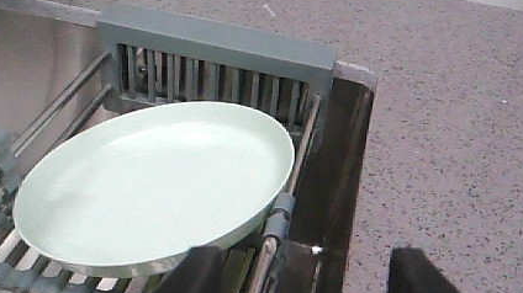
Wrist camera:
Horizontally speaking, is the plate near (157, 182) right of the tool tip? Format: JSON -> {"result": false}
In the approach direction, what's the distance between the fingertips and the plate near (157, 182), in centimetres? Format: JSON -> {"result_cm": 28.9}
